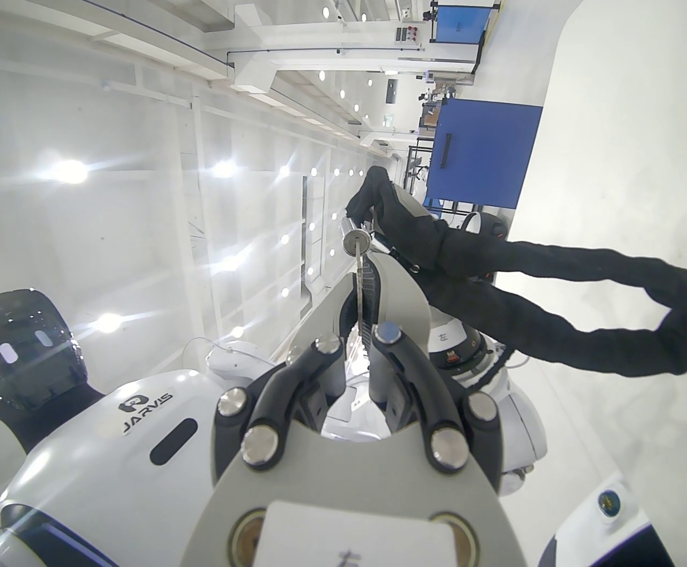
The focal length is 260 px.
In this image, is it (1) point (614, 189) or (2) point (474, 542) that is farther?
(1) point (614, 189)

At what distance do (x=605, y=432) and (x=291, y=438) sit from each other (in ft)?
1.202

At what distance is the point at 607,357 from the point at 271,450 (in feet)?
0.588

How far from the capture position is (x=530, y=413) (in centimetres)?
28.5

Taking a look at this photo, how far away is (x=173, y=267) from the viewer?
351.7 cm

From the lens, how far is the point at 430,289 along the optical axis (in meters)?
0.173

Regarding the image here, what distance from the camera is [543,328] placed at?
0.147 m

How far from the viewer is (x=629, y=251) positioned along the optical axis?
26.3 cm

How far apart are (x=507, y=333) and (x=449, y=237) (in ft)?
0.228

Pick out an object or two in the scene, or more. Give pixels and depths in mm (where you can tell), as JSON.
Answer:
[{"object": "key", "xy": [360, 286]}, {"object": "round keyhole", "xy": [356, 246], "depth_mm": 143}]

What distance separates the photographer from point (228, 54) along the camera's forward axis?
10.974 ft

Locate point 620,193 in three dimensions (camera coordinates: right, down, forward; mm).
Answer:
(309, -89, 284)

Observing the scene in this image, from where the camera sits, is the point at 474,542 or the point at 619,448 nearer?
the point at 474,542

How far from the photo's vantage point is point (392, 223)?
187mm

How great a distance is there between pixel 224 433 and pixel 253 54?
183.72 inches

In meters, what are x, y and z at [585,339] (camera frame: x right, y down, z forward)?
(0.132, 0.040, 0.142)

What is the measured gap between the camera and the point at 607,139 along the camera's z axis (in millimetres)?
310

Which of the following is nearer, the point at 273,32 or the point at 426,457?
the point at 426,457
